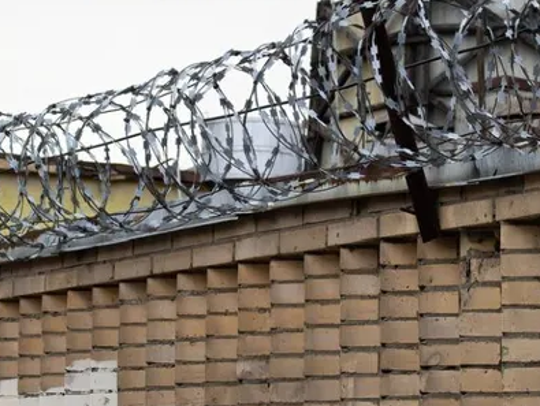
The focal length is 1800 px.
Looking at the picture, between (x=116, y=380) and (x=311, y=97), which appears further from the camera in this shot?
(x=116, y=380)

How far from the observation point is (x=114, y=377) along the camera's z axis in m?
8.13

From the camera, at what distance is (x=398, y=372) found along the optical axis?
6.49m

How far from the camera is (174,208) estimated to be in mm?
7448

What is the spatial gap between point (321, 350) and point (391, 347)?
434mm

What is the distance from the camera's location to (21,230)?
798 centimetres

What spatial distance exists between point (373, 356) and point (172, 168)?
1044 millimetres

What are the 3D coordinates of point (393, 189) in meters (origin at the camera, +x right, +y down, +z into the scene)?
(0.45, -0.05, 6.56)

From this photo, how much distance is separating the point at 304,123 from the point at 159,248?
1646mm

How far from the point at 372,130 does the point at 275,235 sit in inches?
55.9

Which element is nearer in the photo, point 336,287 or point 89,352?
point 336,287

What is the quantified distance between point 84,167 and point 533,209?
8.63ft

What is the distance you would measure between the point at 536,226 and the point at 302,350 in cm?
134

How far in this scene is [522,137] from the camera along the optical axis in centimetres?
561

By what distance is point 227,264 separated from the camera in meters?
7.49

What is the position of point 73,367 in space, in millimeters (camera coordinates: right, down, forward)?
(-918, 766, 8447)

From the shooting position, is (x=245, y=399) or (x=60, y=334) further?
(x=60, y=334)

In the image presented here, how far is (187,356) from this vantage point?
765 centimetres

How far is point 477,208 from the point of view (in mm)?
6198

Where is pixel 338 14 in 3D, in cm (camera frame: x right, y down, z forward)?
(23, -64, 612)

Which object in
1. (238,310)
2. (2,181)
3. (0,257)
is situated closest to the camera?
(238,310)

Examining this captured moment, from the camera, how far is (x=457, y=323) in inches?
247

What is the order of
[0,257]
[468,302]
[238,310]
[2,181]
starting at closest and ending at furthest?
[468,302] < [238,310] < [0,257] < [2,181]
